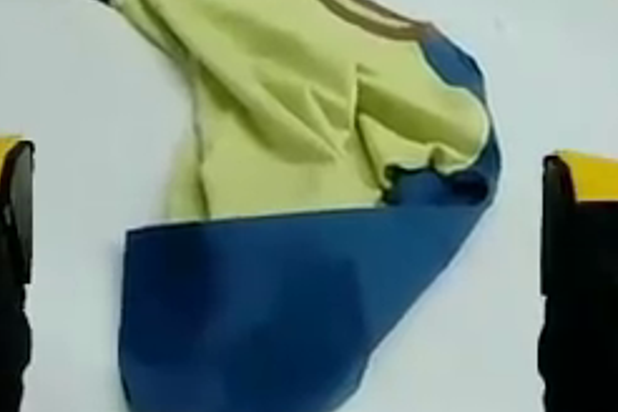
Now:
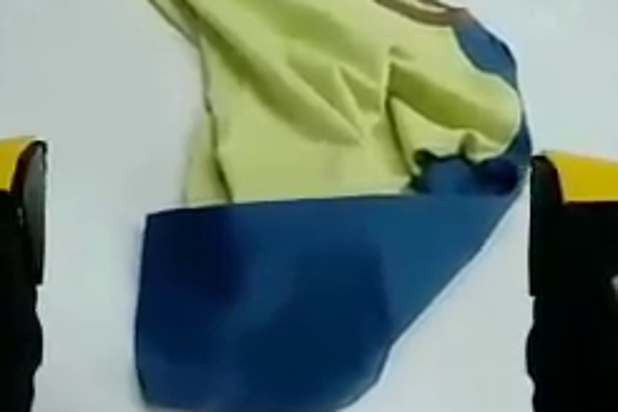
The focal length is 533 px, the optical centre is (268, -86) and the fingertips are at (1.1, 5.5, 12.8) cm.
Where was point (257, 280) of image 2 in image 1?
[237, 293]
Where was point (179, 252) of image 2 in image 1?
[160, 267]
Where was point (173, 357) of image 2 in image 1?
[157, 369]
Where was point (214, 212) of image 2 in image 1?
[193, 228]
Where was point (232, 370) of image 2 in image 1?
[215, 381]
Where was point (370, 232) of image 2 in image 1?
[345, 245]
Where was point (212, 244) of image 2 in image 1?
[192, 259]
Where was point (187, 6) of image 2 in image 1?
[166, 26]
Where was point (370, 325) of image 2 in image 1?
[347, 336]
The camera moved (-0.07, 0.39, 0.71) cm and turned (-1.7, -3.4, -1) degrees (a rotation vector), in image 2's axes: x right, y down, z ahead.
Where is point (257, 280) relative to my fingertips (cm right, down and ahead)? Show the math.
Match in image 1: (237, 293)
Lens distortion: too large to triangulate
Depth by eye ≈ 16.6 cm
Right of the camera ≈ -0.4 cm
Down from the camera ≈ 13.8 cm
From the fingertips = (right, down, depth) − fingertips = (-0.4, 13.8, 16.6) − (1.1, 5.5, 12.8) = (-1.5, 8.3, 3.8) cm
If I closed now, would that point be between the fingertips? no
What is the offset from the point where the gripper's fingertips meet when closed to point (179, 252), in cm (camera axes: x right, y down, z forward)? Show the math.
Match in image 1: (160, 267)
Lens distortion: too large to triangulate
Depth by eye ≈ 17.4 cm
Right of the camera ≈ -3.4 cm
Down from the camera ≈ 13.1 cm
From the fingertips = (right, down, depth) − fingertips = (-3.4, 13.1, 17.4) − (1.1, 5.5, 12.8) = (-4.5, 7.6, 4.6) cm
If I closed now, would that point be between the fingertips? no
